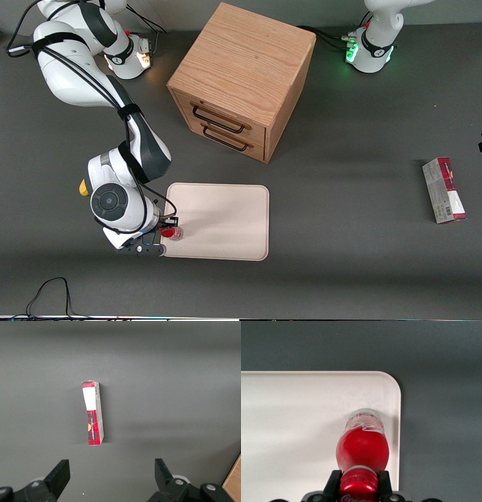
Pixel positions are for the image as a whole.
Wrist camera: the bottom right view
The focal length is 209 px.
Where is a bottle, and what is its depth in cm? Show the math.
Location: (363, 446)
Endpoints: (338, 465), (386, 465)
Size in pixels = 386 − 338 = 48 px
Physical size ≈ 3.9 cm
Depth = focal length × physical size ÷ size in pixels = 209 × 3.9 ÷ 48 = 17.0 cm
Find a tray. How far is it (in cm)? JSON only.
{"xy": [271, 443], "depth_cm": 30.4}
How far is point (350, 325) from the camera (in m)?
0.28
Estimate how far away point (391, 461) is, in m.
0.31
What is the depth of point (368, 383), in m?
0.30
